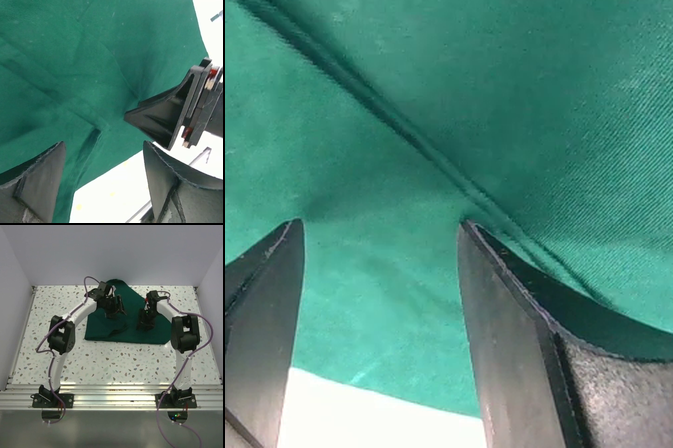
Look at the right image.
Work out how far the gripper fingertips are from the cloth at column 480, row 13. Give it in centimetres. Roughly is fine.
7

